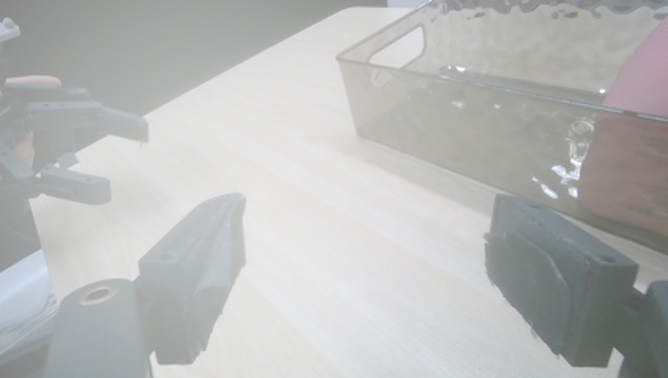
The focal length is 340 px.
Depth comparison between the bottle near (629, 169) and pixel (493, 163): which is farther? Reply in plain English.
Measured from the camera, the farther of the bottle near (629, 169) and pixel (493, 163) is pixel (493, 163).

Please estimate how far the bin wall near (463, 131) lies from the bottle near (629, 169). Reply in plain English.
The actual distance between the bin wall near (463, 131) and the bottle near (629, 169) is close to 87mm.

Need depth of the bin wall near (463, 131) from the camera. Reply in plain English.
The camera depth at the bin wall near (463, 131) is 223mm.

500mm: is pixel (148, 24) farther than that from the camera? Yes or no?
Yes.

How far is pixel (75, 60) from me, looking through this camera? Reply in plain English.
The camera depth at pixel (75, 60) is 718mm.

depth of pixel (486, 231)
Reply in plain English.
The estimated depth of pixel (486, 231) from the camera is 214mm.

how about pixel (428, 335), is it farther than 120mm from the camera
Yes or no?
Yes.

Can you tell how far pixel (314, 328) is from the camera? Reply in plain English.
In camera coordinates, pixel (314, 328) has a depth of 194mm.

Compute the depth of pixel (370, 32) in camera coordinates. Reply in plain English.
The camera depth at pixel (370, 32) is 532mm.

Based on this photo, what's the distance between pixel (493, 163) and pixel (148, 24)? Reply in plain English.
Taking depth into account, pixel (493, 163) and pixel (148, 24) are 910mm apart.

